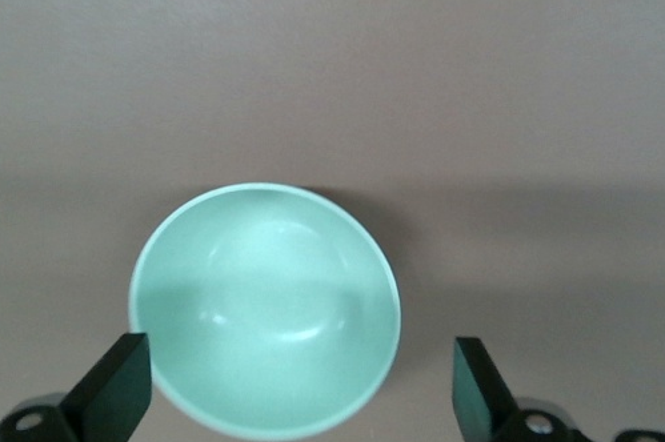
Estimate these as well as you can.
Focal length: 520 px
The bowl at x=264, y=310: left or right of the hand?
left
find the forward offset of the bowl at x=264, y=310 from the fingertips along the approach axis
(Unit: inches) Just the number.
5.5
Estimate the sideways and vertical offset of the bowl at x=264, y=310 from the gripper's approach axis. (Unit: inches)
1.3 to the left / 1.8 down
